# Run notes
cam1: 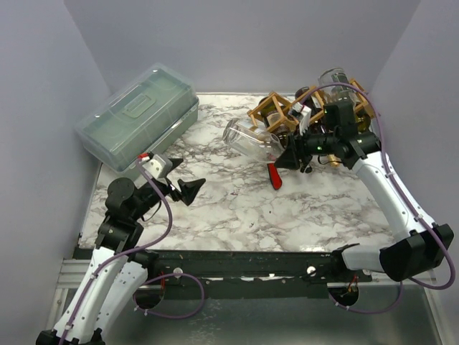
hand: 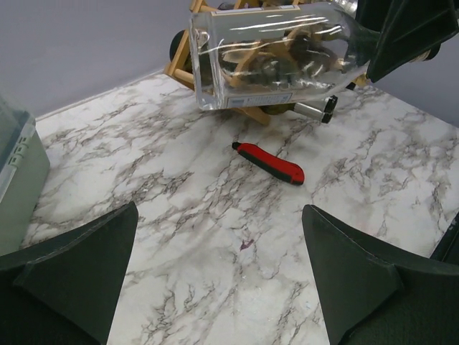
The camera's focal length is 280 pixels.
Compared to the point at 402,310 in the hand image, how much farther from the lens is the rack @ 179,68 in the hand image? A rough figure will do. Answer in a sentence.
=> The rack @ 179,68 in the hand image is farther by 0.38 m.
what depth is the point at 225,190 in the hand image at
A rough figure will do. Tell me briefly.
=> 0.50 m from the camera.
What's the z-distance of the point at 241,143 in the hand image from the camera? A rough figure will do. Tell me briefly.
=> Close to 0.57 m.
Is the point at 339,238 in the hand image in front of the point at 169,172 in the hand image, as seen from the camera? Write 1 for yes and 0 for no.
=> 1
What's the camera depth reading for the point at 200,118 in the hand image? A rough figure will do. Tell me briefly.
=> Estimated at 0.62 m.
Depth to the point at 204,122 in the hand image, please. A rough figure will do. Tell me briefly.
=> Roughly 0.62 m.
